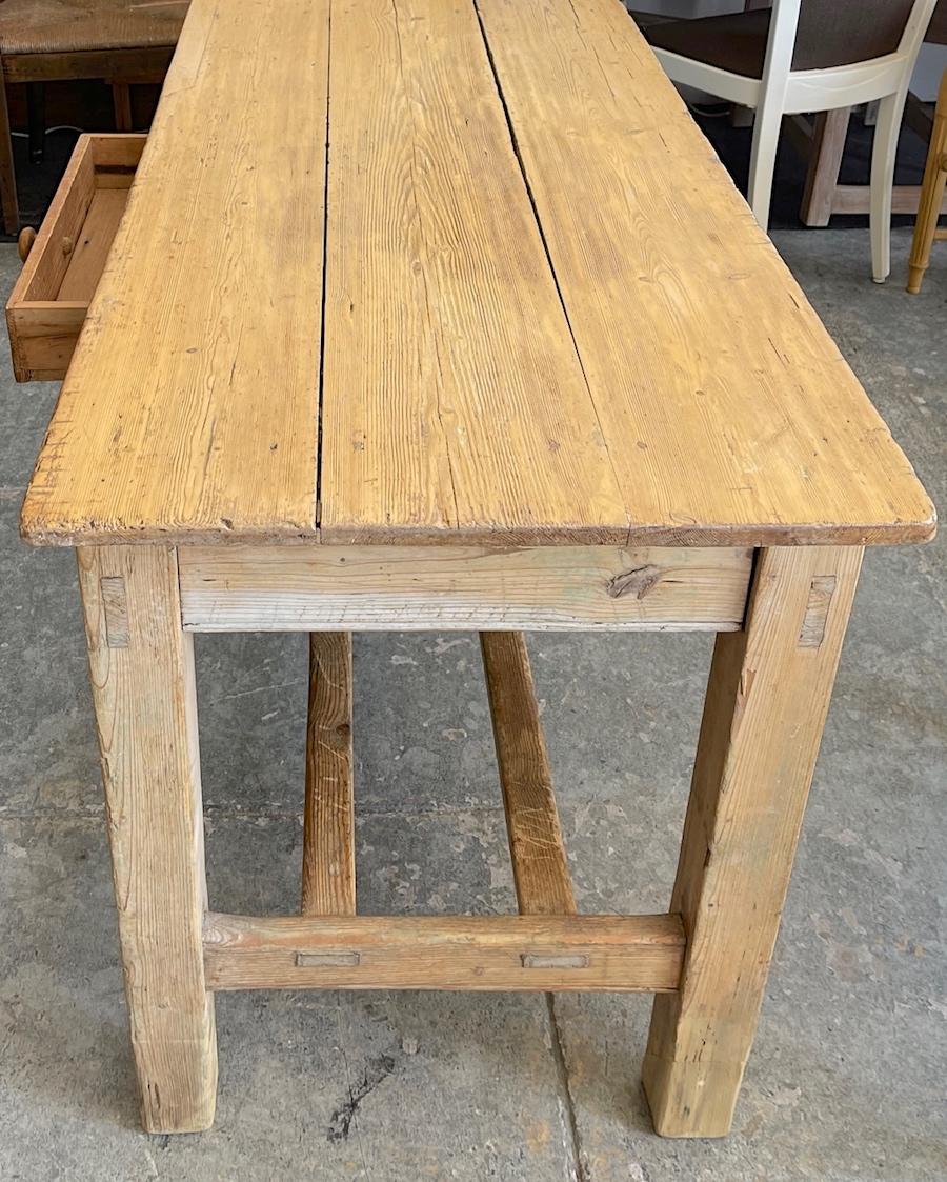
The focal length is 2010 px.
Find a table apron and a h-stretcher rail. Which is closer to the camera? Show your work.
Table apron: at (462, 587), depth ≈ 183.4 cm
H-stretcher rail: at (438, 938), depth ≈ 209.0 cm
Comparison: 183.4 < 209.0
Answer: table apron
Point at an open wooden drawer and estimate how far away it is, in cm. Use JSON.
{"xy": [68, 256], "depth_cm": 247.4}
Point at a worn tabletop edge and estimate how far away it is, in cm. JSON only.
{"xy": [503, 540], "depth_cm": 174.3}
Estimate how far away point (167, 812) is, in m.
1.951
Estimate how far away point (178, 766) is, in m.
1.924
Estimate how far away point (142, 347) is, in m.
1.945
